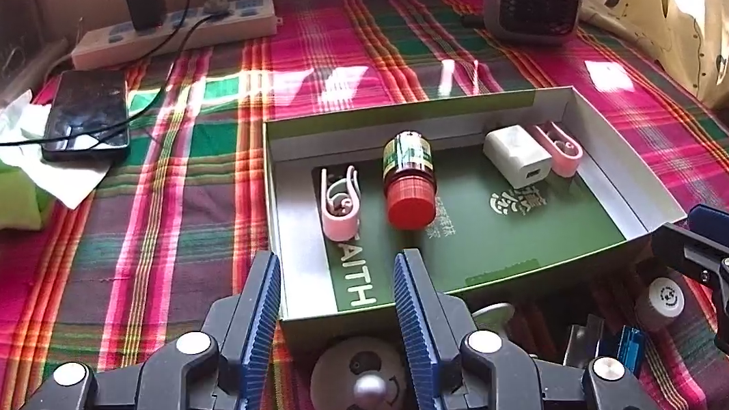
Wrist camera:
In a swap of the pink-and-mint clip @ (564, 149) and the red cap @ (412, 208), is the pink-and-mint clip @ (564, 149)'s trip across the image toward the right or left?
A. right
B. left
B.

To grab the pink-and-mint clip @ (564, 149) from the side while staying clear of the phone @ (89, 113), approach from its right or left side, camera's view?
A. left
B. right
B.

